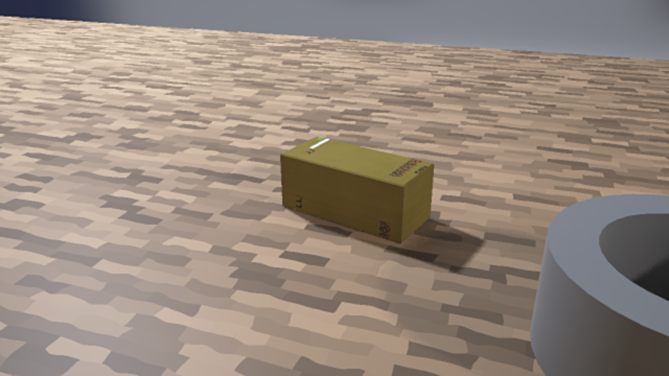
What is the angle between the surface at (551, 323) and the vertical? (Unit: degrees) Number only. 0
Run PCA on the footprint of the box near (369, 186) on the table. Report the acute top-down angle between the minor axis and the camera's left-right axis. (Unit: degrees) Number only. 56
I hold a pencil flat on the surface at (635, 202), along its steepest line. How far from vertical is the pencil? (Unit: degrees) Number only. 90
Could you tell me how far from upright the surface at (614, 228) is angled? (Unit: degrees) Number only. 1
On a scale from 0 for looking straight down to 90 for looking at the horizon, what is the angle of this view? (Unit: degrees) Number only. 65
